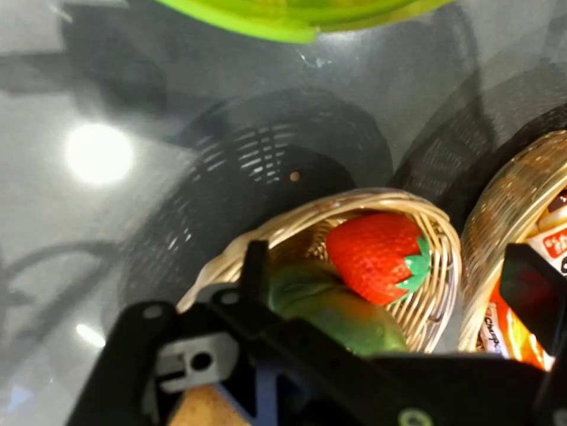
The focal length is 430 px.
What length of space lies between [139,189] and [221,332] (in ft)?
0.384

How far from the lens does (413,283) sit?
0.654 ft

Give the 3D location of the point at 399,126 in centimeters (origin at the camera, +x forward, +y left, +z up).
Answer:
(24.3, -6.6, 4.9)

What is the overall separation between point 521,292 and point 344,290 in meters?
0.086

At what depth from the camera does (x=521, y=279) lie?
14.2 cm

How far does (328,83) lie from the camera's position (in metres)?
0.215

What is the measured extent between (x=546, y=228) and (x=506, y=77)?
9.5 cm

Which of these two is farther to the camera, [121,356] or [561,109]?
[561,109]

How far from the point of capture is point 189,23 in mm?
180

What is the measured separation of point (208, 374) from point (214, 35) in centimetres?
13.7

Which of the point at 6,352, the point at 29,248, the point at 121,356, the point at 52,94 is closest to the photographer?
the point at 121,356

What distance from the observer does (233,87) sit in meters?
0.199

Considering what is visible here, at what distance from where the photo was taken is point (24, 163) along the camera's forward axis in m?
0.184

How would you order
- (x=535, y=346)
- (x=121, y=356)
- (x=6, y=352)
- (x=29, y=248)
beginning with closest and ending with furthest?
(x=121, y=356) < (x=29, y=248) < (x=6, y=352) < (x=535, y=346)

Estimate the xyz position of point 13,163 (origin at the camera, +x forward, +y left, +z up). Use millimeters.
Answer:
(182, 109, 20)

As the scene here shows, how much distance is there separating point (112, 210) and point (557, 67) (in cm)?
27.4

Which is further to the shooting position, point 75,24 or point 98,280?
point 98,280

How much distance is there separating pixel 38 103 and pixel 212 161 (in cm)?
7.4

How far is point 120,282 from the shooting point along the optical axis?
0.226 m

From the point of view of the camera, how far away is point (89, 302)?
0.739 feet

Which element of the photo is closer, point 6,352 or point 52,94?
point 52,94

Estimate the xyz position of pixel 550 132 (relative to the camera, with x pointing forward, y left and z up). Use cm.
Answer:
(29.1, -18.6, 5.6)

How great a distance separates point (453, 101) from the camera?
0.814ft
